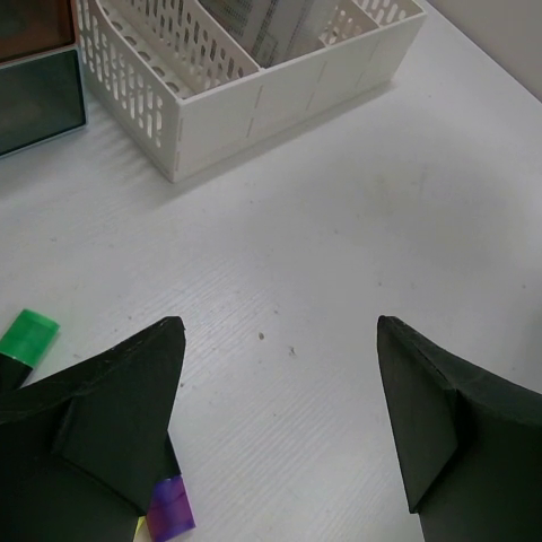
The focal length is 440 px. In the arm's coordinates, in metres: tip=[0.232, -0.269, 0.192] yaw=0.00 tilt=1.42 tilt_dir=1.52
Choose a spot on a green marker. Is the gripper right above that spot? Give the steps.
Green marker: pixel (14, 358)
Spot straight below the gripper: (210, 430)
Error right in the picture ≈ -0.127 m
Error up in the picture ≈ 0.033 m
Picture right, in the arm's axes = (cos(yaw), sin(yaw)) = (cos(0.00), sin(0.00)) = (1.000, 0.000)
Picture up, in the arm's axes = (-sin(yaw), cos(yaw)) = (0.000, 1.000)
Move = error right × picture right + error up × picture up = -0.127 × (1.000, 0.000) + 0.033 × (0.000, 1.000) = (-0.127, 0.033) m
Goal = tip + move = (0.232, -0.269) + (-0.127, 0.033) = (0.105, -0.236) m
Distance to move = √((-0.127)² + 0.033²) = 0.131 m
Lined up (within 0.02 m)? 0.131 ≥ 0.02, so no
